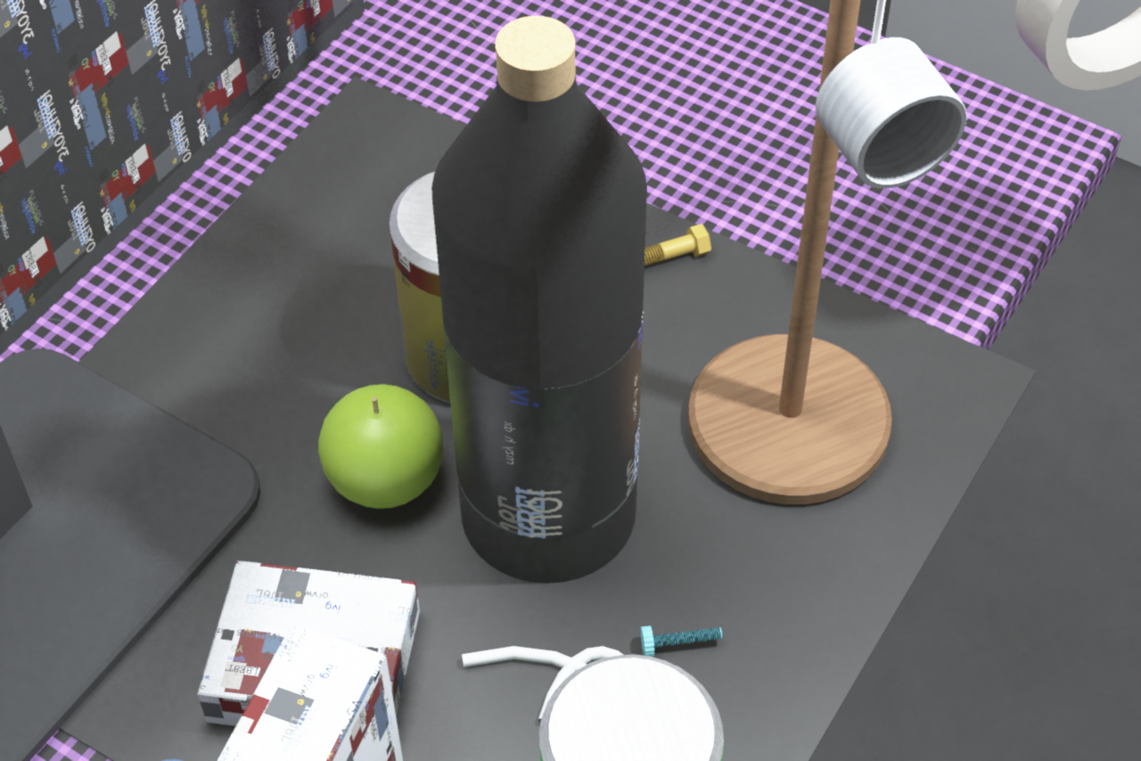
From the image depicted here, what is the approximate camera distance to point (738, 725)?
90.7cm

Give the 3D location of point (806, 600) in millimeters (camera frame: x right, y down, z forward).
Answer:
(114, 106, 949)

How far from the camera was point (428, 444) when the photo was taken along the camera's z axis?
954 mm

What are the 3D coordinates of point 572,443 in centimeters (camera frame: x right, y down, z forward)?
(0.1, 2.8, 86.8)

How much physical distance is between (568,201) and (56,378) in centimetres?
37.9

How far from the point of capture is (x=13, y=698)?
908 millimetres

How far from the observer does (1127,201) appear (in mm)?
2321

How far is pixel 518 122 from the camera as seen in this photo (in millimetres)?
749

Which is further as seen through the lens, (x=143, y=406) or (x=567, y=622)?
(x=143, y=406)

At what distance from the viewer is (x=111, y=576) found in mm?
948

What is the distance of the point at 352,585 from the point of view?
923 mm

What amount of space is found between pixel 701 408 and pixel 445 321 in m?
0.20

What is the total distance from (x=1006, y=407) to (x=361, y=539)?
34.0 cm

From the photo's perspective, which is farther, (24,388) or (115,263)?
(115,263)

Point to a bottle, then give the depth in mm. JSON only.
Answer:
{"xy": [543, 315], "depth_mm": 795}

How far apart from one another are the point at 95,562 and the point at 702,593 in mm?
295

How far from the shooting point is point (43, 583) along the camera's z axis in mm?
946

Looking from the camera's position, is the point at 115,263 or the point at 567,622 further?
the point at 115,263
